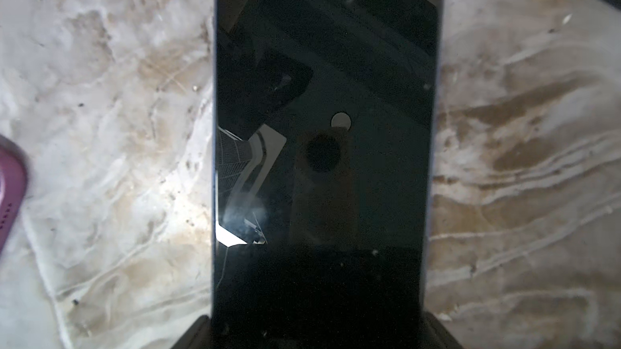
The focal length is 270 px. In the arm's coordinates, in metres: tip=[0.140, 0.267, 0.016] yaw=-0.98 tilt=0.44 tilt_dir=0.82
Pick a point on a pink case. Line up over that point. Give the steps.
Pink case: at (11, 196)
Where the gripper would land: (313, 328)
Gap right in the image ~ -0.112 m
Gap up in the image ~ 0.043 m
Image right, in the arm's axes = (cos(yaw), sin(yaw)) = (cos(-0.98), sin(-0.98)) = (0.557, -0.830)
Image up, in the arm's axes = (-sin(yaw), cos(yaw)) = (0.830, 0.557)
Move = gap right * image right + gap up * image up = -0.112 * (0.557, -0.830) + 0.043 * (0.830, 0.557) = (-0.027, 0.117) m
Target = tip + move = (0.140, 0.267) + (-0.027, 0.117) = (0.113, 0.384) m
Length of the move = sqrt((-0.027)**2 + 0.117**2) = 0.120 m
Lined up to begin with (within 0.02 m)? 0.120 >= 0.02, so no
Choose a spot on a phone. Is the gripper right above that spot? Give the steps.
Phone: at (327, 12)
Where the gripper would land: (313, 328)
Gap right in the image ~ 0.005 m
Gap up in the image ~ 0.099 m
Image right, in the arm's axes = (cos(yaw), sin(yaw)) = (cos(-0.98), sin(-0.98)) = (0.557, -0.830)
Image up, in the arm's axes = (-sin(yaw), cos(yaw)) = (0.830, 0.557)
Move = gap right * image right + gap up * image up = 0.005 * (0.557, -0.830) + 0.099 * (0.830, 0.557) = (0.085, 0.051) m
Target = tip + move = (0.140, 0.267) + (0.085, 0.051) = (0.225, 0.318) m
Length of the move = sqrt(0.085**2 + 0.051**2) = 0.099 m
Lined up (within 0.02 m)? 0.099 >= 0.02, so no
